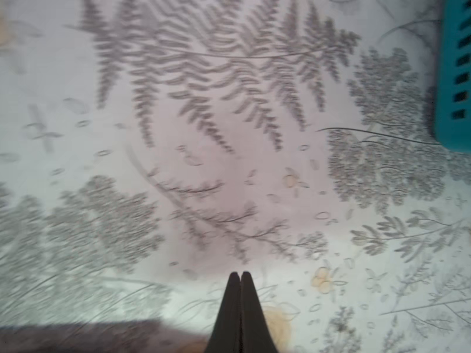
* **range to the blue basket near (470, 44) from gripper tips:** 192 mm
